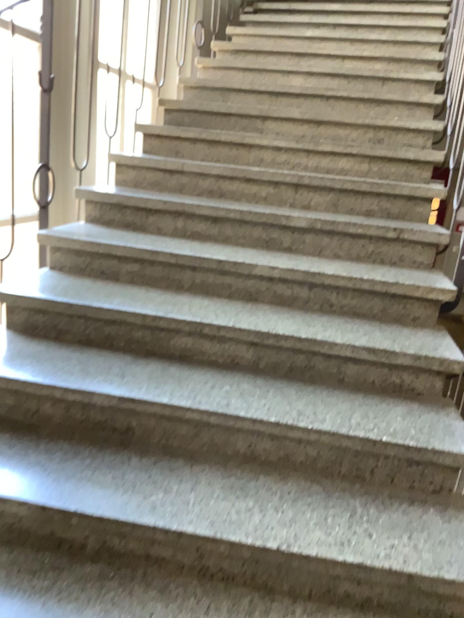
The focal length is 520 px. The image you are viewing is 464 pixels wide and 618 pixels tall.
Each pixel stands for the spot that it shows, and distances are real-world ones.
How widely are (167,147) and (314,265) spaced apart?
4.45ft

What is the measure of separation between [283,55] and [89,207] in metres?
2.14

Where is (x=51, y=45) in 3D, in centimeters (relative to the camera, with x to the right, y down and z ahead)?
(-72, -103, 208)

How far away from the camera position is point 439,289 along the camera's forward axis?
1916mm

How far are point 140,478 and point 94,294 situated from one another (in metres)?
0.85

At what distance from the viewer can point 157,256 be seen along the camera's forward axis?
6.65 ft

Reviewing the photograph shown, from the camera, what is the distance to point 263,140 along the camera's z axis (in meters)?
2.84

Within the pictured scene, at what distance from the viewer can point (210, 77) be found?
348 cm

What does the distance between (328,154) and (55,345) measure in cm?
171

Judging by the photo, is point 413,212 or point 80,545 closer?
point 80,545

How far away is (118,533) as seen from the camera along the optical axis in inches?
49.8

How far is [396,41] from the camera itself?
3727 millimetres

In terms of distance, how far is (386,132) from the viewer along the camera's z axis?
9.50 ft

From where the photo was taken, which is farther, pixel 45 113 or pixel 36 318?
pixel 45 113

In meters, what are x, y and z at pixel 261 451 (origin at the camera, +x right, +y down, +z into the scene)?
(0.09, 0.43, 1.50)

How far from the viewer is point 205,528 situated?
1248 millimetres

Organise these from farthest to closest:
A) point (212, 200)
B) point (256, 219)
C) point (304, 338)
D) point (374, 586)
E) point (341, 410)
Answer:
1. point (212, 200)
2. point (256, 219)
3. point (304, 338)
4. point (341, 410)
5. point (374, 586)

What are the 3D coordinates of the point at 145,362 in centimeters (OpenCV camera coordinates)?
(-30, 21, 179)

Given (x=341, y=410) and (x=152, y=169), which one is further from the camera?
(x=152, y=169)

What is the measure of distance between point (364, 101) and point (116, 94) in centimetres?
151

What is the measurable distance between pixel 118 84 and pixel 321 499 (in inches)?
90.8

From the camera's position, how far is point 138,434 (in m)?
1.54

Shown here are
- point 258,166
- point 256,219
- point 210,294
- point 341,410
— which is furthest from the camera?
point 258,166
